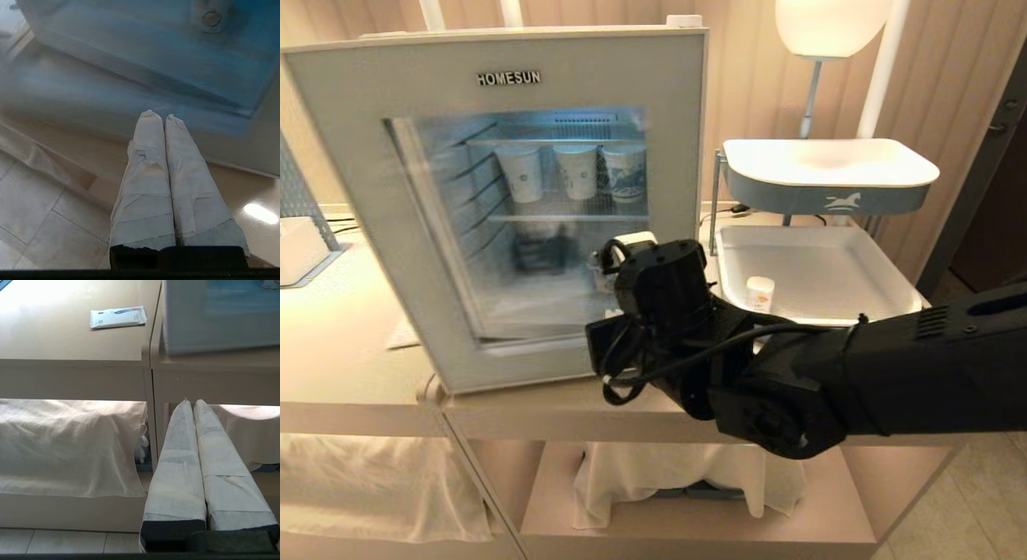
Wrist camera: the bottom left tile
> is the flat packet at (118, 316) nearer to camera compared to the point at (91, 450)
Yes
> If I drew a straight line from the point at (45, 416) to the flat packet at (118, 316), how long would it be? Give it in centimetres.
41.8 cm
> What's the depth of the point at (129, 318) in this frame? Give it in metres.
0.563 m
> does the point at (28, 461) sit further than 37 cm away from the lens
Yes
